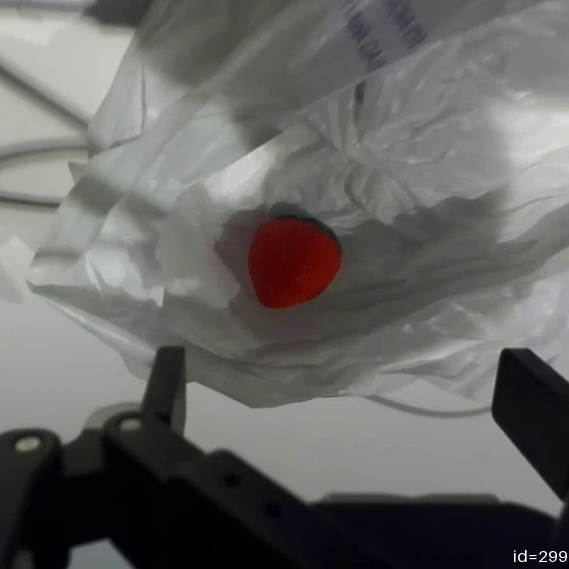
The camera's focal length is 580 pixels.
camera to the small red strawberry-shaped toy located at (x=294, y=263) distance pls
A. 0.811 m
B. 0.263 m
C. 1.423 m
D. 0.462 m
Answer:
B.
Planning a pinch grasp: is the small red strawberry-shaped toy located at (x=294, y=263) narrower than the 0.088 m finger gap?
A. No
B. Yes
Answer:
B.
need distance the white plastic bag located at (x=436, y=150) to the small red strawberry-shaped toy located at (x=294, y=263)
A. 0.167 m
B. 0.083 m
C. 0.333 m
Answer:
B.
